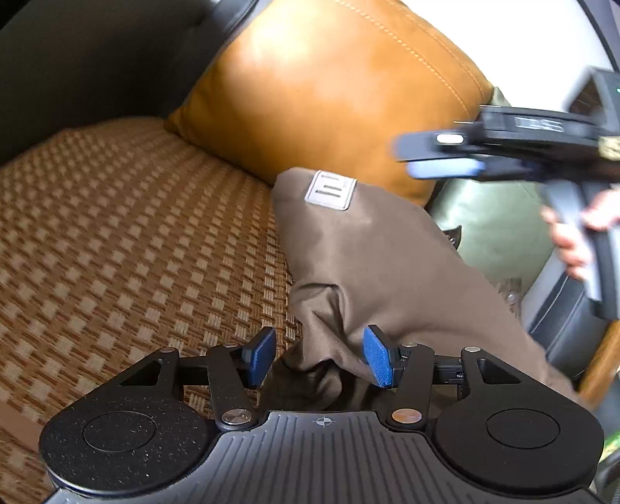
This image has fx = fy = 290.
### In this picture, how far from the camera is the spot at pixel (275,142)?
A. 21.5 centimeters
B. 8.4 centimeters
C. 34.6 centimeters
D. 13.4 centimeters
C.

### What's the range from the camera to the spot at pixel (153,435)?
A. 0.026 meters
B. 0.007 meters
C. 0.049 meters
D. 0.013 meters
C.

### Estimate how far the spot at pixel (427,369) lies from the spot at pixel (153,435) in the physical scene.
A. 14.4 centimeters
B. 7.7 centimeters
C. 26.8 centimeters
B.

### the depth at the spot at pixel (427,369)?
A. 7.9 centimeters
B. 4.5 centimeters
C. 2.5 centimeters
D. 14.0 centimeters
A.

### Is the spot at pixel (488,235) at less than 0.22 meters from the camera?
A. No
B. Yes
A.

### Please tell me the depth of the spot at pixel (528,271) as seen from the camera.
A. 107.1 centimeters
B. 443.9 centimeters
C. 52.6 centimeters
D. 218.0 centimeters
C.

